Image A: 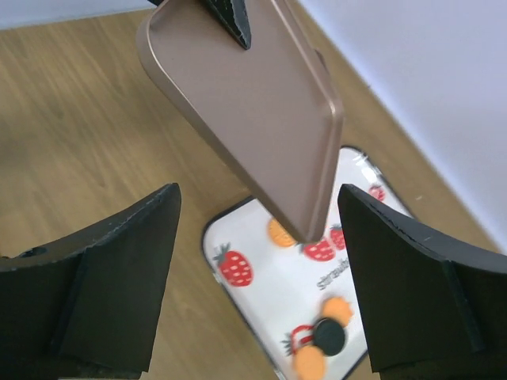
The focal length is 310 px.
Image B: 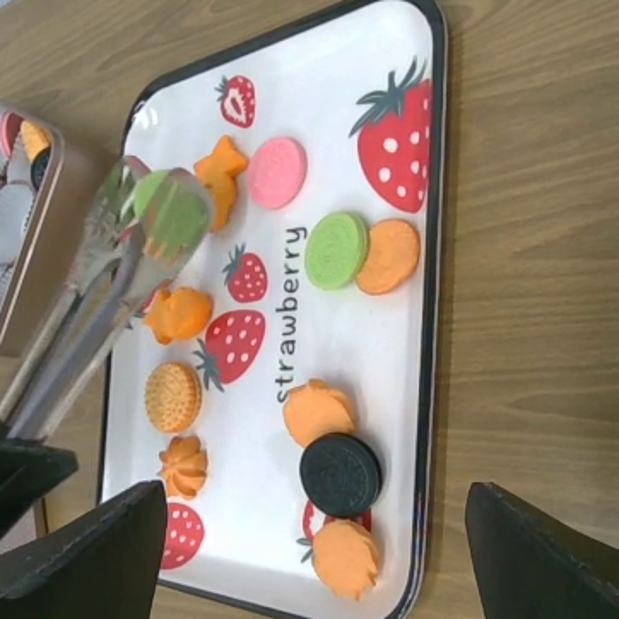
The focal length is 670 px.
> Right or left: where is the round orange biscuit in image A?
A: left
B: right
B
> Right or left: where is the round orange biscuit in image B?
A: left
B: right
A
